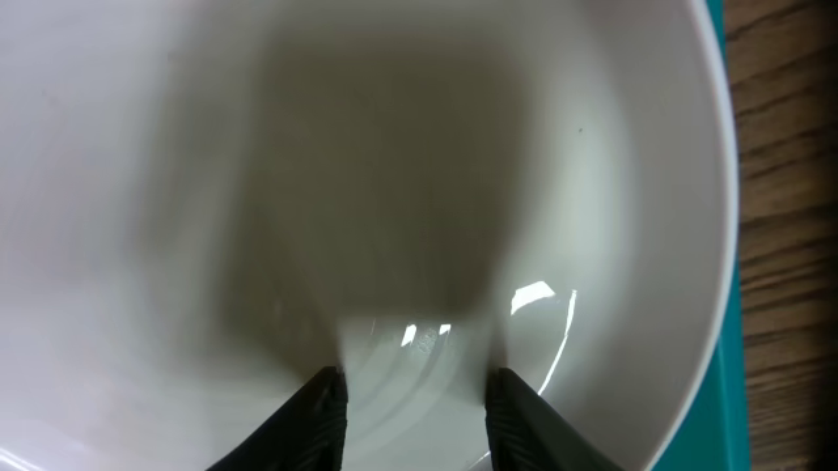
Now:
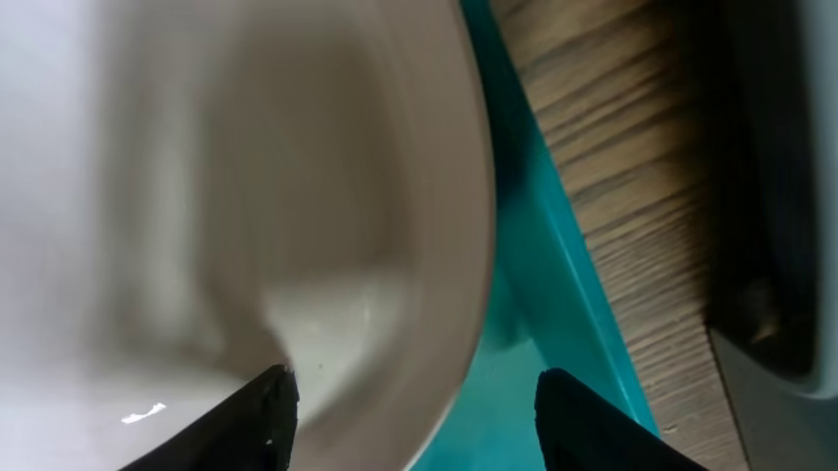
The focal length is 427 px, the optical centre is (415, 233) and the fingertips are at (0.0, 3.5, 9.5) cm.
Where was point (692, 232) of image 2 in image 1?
[819, 394]
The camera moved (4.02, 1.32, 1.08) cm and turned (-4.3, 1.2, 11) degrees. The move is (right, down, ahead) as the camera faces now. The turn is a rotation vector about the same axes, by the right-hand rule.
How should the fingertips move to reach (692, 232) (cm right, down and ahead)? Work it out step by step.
In image 1: (819, 394)
Lens distortion: small
Without the rotation = (819, 394) rotated by (4.3, -1.2, -11) degrees = (815, 280)
Shift in x = 815 − 692 = 123 px
Pixels from centre = 815 − 415 = 400 px
Depth = (focal length × move right − pixels from centre × move ahead) / shift = (427 × 4.02 − 400 × 1.08) / 123 = (1716.54 − 432) / 123 = 1284.54 / 123 = 10.4 cm
Right of the camera = (x − centre x) × depth / focal length = (692 − 415) × 10.4 / 427 = 6.7 cm
Down from the camera = (y − centre y) × depth / focal length = (232 − 233) × 10.4 / 427 = 0.0 cm
From the fingertips = (right, down, depth) − fingertips = (6.7, 0.0, 10.4) − (0.0, 3.5, 9.5) = (6.7, -3.5, 0.9) cm
Between the fingers? no
